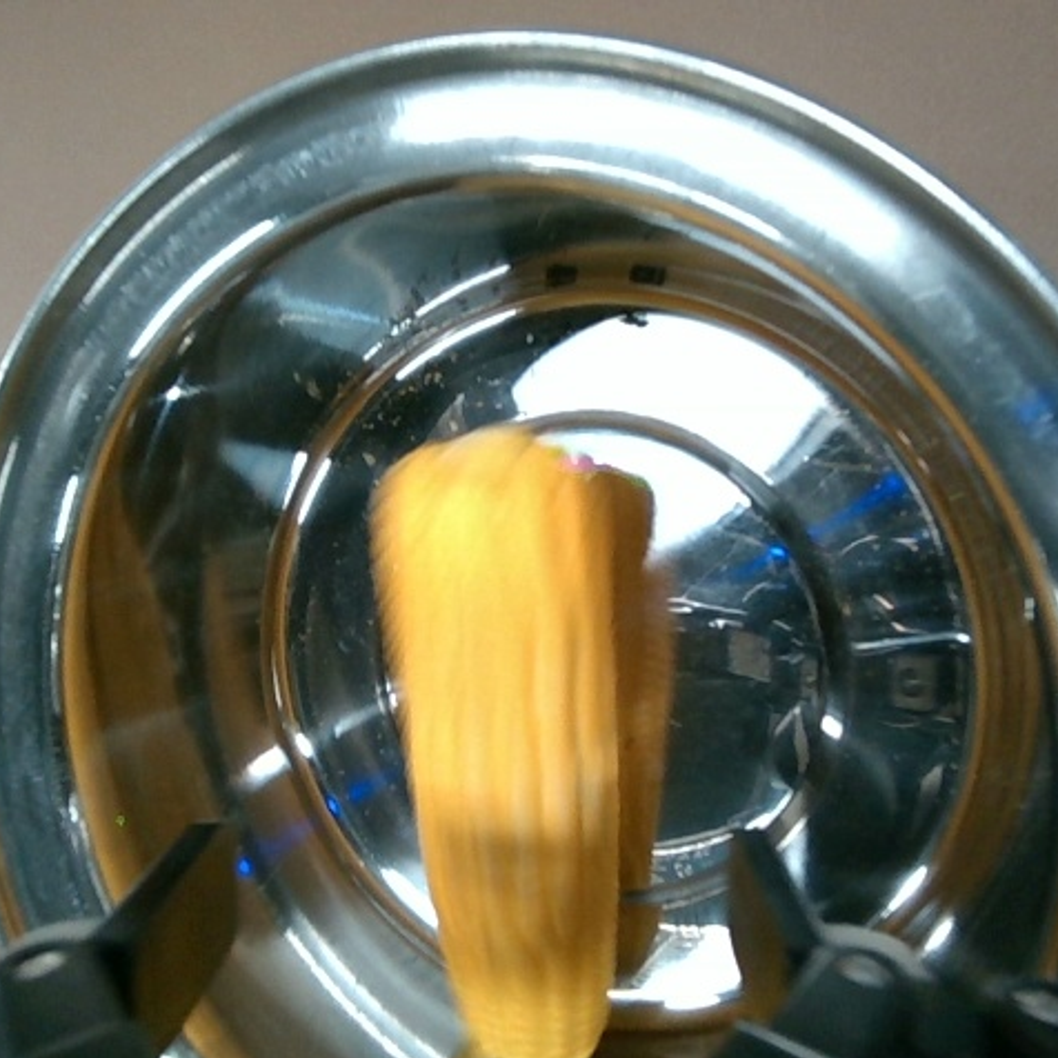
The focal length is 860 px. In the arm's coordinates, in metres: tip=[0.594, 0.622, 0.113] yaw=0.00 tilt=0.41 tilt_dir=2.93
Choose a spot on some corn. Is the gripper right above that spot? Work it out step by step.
Corn: pixel (518, 594)
Where the gripper would land: (509, 833)
Gap right in the picture ~ 0.003 m
Gap up in the picture ~ 0.048 m
Picture right, in the arm's axes = (cos(yaw), sin(yaw)) = (cos(0.00), sin(0.00)) = (1.000, 0.000)
Picture up, in the arm's axes = (-sin(yaw), cos(yaw)) = (0.000, 1.000)
Move = gap right * picture right + gap up * picture up = 0.003 * (1.000, 0.000) + 0.048 * (0.000, 1.000) = (0.003, 0.048) m
New position = tip + move = (0.594, 0.622) + (0.003, 0.048) = (0.597, 0.670) m
Distance to move = sqrt(0.003**2 + 0.048**2) = 0.048 m
Lined up (within 0.02 m)? 0.048 >= 0.02, so no
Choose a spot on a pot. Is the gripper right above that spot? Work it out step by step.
Pot: pixel (956, 610)
Where the gripper would land: (509, 833)
Gap right in the picture ~ 0.084 m
Gap up in the picture ~ 0.040 m
Picture right, in the arm's axes = (cos(yaw), sin(yaw)) = (cos(0.00), sin(0.00)) = (1.000, 0.000)
Picture up, in the arm's axes = (-sin(yaw), cos(yaw)) = (0.000, 1.000)
Move = gap right * picture right + gap up * picture up = 0.084 * (1.000, 0.000) + 0.040 * (0.000, 1.000) = (0.084, 0.040) m
New position = tip + move = (0.594, 0.622) + (0.084, 0.040) = (0.678, 0.662) m
Distance to move = sqrt(0.084**2 + 0.040**2) = 0.093 m
Lined up (within 0.02 m)? 0.093 >= 0.02, so no
